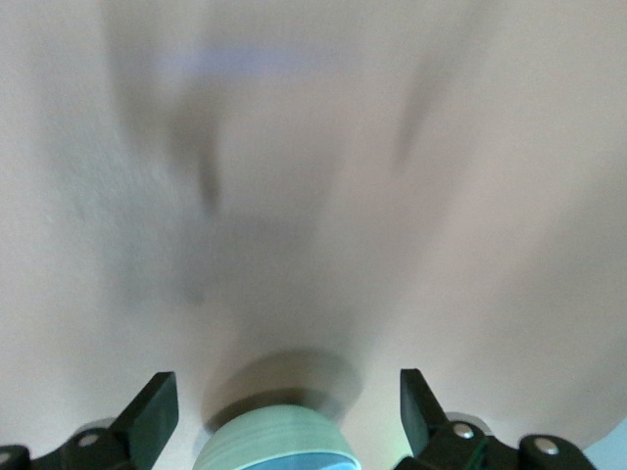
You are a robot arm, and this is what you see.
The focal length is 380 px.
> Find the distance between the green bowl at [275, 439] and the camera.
26.5 cm.
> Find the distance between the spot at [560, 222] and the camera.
26.8 cm.
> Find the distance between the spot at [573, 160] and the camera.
23.6 cm.
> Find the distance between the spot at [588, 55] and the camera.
19.6 cm.
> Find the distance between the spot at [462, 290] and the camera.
28.3 cm.
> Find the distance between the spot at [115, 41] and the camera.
14.1 cm.
